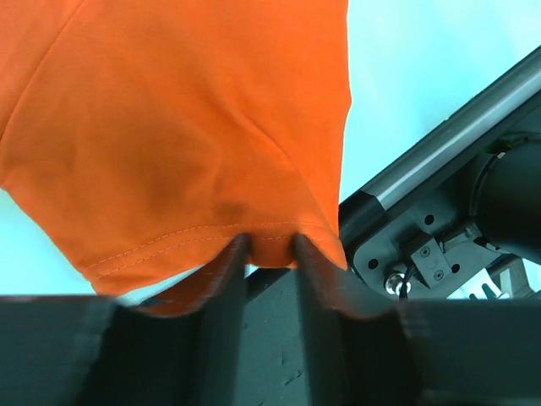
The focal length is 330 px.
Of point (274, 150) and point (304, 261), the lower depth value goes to point (304, 261).
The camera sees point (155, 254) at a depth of 6 inches.
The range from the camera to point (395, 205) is 7 inches.
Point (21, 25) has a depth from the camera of 5 inches.
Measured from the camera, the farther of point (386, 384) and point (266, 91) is point (266, 91).
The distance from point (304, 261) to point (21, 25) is 5 inches.
